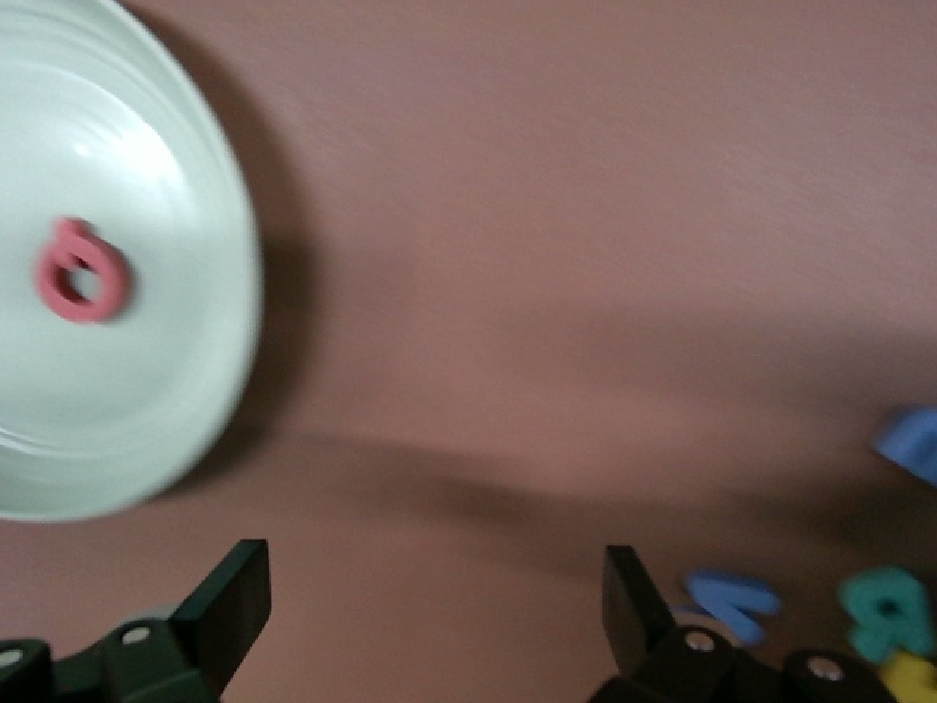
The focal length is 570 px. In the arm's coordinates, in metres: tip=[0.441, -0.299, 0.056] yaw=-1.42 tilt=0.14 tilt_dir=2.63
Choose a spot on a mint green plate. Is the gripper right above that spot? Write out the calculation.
Mint green plate: pixel (114, 403)
Where the gripper would land: (460, 482)
Offset right in the image ~ -0.137 m
Offset up in the image ~ 0.034 m
Image right, in the arm's axes = (cos(yaw), sin(yaw)) = (cos(-1.42), sin(-1.42)) = (0.150, -0.989)
Image up, in the arm's axes = (-sin(yaw), cos(yaw)) = (0.989, 0.150)
Move = offset right * image right + offset up * image up = -0.137 * (0.150, -0.989) + 0.034 * (0.989, 0.150) = (0.013, 0.141) m
Target = tip + move = (0.441, -0.299) + (0.013, 0.141) = (0.454, -0.158) m
Length of the move = sqrt(0.013**2 + 0.141**2) = 0.142 m
Lined up (within 0.02 m)? 0.142 >= 0.02, so no
